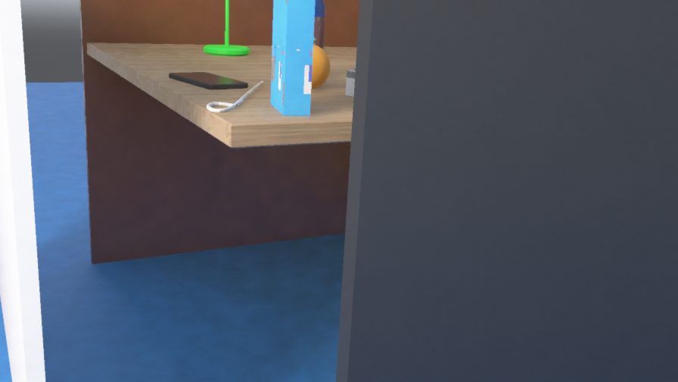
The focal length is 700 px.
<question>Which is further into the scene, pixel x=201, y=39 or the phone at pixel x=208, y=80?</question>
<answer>That would be pixel x=201, y=39.</answer>
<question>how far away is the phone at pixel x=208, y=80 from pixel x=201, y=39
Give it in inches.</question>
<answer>Roughly 31.6 inches in a straight line.</answer>
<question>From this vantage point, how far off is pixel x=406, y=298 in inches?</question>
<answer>Estimated at 23.9 inches.</answer>
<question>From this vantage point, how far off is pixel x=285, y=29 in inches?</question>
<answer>Roughly 35.2 inches from the viewpoint.</answer>
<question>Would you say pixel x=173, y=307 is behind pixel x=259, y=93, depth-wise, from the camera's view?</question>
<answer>yes</answer>
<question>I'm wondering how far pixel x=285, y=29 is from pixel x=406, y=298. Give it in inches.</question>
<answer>Looks like 17.0 inches.</answer>
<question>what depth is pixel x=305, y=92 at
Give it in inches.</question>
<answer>Looks like 36.1 inches.</answer>
